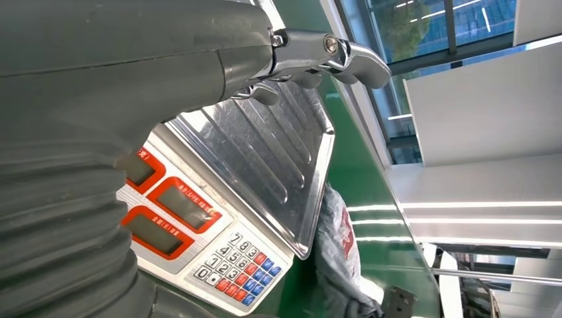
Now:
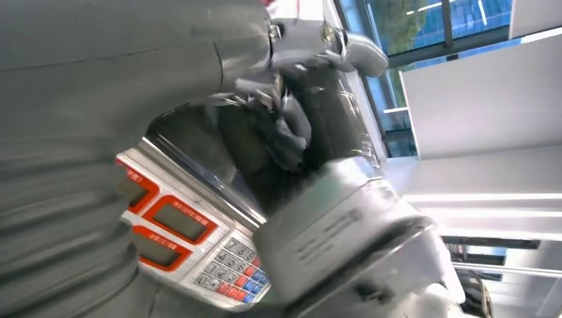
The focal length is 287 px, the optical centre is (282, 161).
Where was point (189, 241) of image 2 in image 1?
[192, 229]
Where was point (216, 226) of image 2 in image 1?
[219, 215]
